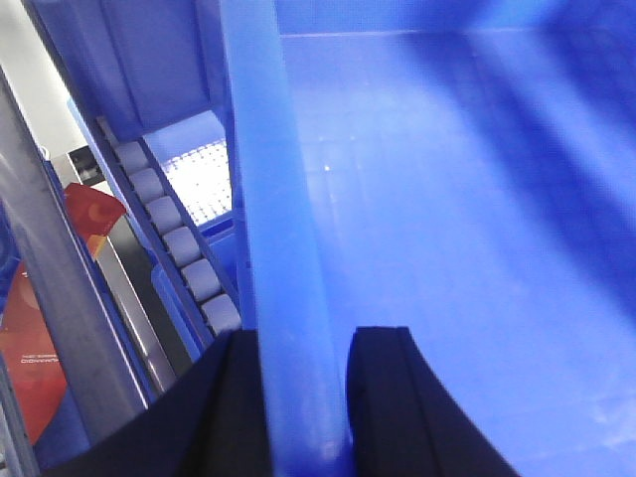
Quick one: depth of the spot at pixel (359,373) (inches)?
~3.6 in
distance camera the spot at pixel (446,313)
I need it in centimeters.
~24.8 cm
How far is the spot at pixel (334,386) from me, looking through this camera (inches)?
~3.7 in
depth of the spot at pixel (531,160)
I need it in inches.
~12.6 in
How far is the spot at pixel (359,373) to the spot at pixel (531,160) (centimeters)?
~27.6 cm
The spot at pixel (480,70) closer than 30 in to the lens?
Yes
